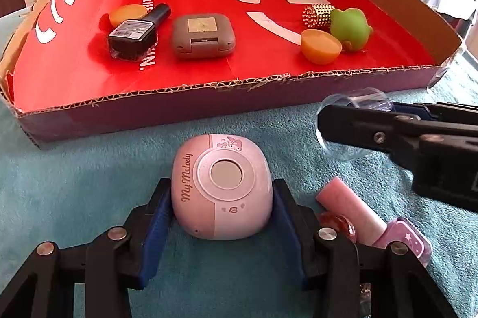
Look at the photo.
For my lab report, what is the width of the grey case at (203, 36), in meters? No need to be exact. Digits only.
0.05

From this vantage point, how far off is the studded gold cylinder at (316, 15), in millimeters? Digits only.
223

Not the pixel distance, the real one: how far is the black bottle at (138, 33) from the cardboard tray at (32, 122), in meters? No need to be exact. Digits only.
0.11

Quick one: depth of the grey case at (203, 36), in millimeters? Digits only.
180

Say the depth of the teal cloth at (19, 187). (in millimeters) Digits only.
117

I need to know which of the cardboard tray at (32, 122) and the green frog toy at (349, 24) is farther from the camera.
green frog toy

